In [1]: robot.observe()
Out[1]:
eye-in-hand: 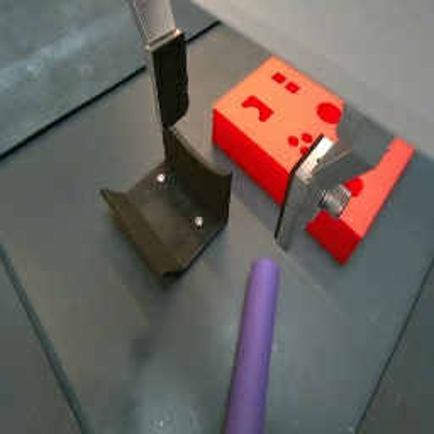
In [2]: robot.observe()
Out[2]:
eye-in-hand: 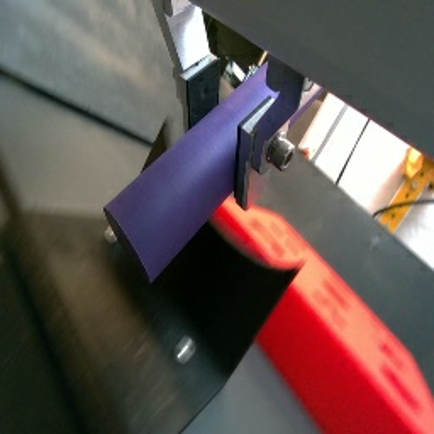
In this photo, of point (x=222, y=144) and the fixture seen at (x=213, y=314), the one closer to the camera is point (x=222, y=144).
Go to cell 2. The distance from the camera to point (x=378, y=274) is 490 mm.
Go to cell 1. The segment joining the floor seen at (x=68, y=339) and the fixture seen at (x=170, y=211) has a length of 158 mm.
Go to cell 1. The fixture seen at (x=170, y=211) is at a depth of 346 mm.
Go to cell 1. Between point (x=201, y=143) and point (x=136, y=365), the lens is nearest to point (x=136, y=365).
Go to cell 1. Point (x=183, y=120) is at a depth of 434 mm.
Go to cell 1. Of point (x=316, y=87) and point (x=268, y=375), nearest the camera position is point (x=268, y=375).
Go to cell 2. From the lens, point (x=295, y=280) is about 224 mm away.
